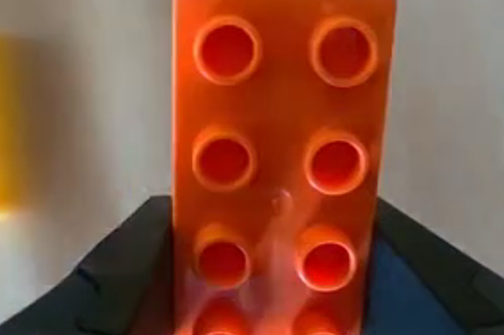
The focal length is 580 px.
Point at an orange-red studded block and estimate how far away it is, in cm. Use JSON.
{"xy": [284, 50], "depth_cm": 8.0}
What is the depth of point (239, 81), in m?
0.080
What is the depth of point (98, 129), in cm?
20.2
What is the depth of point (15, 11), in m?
0.213
